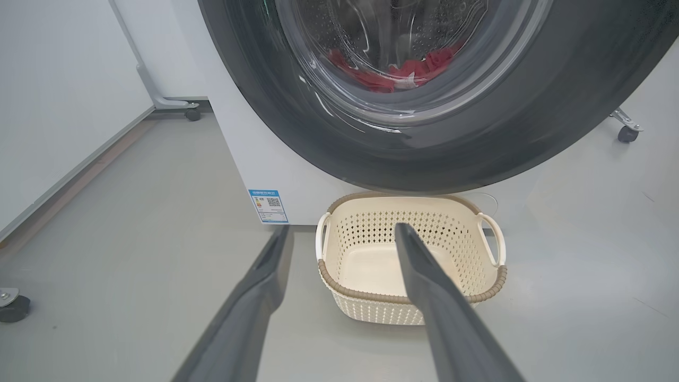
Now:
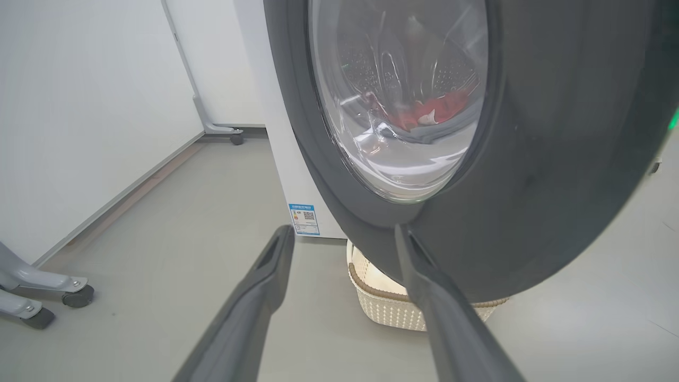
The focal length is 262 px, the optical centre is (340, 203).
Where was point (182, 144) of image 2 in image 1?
[128, 123]
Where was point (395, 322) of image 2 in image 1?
[374, 320]
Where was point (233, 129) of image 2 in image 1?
[187, 103]
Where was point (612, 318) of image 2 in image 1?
[598, 297]
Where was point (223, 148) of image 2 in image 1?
[177, 126]
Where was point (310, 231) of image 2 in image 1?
[277, 219]
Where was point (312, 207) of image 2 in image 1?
[276, 192]
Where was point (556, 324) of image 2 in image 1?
[542, 307]
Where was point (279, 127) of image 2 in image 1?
[227, 97]
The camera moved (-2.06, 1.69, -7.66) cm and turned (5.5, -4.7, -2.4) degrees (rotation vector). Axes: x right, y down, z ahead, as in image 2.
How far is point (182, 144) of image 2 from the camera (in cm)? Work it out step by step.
Match in image 1: (128, 123)
Lens distortion: too large to triangulate
Depth ≈ 111.8 cm
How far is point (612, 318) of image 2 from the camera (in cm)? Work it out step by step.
Match in image 1: (598, 297)
Lens distortion: too large to triangulate
Depth ≈ 50.8 cm
